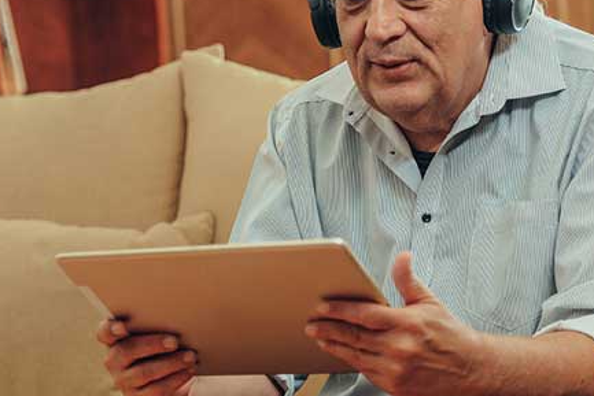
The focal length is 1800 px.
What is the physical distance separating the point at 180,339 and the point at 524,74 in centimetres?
50

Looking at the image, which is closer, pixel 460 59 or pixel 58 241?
pixel 460 59

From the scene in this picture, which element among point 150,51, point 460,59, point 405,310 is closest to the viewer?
point 405,310

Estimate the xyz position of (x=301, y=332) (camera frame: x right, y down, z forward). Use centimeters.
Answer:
(0, 12, 165)

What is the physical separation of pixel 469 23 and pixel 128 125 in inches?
31.5

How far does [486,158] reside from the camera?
76.3 inches

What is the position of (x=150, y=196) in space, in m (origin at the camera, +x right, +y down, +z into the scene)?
(-0.21, 0.00, 2.58)

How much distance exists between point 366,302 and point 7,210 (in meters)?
1.16

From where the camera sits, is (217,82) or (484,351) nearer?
(484,351)

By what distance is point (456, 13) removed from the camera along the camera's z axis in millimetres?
1942

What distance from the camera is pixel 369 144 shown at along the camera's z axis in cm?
202

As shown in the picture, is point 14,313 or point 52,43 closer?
point 14,313

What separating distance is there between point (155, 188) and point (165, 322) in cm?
89

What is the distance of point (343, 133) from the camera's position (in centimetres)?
205

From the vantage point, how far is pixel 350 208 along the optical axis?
2.03 metres

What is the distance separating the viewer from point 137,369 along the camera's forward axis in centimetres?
176

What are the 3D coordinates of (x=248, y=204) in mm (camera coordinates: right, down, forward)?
(-56, 8, 2092)

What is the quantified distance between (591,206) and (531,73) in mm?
189

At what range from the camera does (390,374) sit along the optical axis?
5.30 ft

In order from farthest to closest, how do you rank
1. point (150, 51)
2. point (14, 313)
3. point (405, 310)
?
point (150, 51)
point (14, 313)
point (405, 310)

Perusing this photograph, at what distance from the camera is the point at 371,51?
1.94m

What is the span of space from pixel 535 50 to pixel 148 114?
797 millimetres

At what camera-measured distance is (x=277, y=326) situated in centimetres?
165
